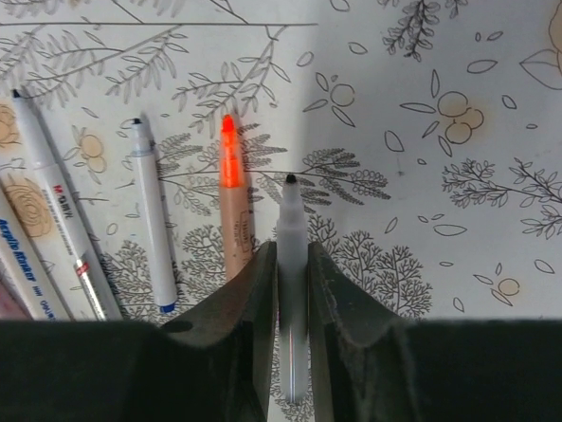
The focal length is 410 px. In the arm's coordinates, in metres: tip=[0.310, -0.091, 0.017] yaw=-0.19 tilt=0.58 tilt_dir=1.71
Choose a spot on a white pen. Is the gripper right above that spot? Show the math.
White pen: pixel (47, 171)
Where the gripper would land: (290, 249)
Offset right in the picture: about -0.106 m
Offset up in the picture: about 0.022 m
Picture right, in the arm's axes = (cos(yaw), sin(yaw)) = (cos(-0.19), sin(-0.19)) = (0.982, -0.189)
Picture up, in the arm's axes = (-sin(yaw), cos(yaw)) = (0.189, 0.982)
Move = offset right * picture right + offset up * picture up = -0.106 * (0.982, -0.189) + 0.022 * (0.189, 0.982) = (-0.100, 0.042) m
Target = tip + move = (0.310, -0.091) + (-0.100, 0.042) = (0.210, -0.049) m
Length of the move = sqrt((-0.100)^2 + 0.042^2) = 0.108 m
Lined up (within 0.02 m)? 0.108 >= 0.02, so no
